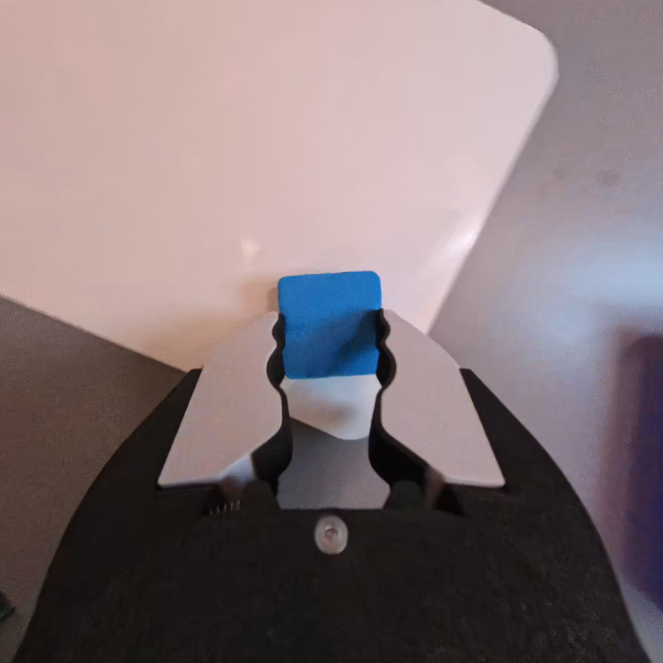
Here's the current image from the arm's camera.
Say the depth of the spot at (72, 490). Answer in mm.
170 mm

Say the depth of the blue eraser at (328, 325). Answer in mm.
135 mm

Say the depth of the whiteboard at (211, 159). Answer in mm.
152 mm

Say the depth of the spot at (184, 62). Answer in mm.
147 mm

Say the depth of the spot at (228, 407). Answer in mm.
79 mm

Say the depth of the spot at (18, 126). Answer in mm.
151 mm

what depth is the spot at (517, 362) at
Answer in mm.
160 mm

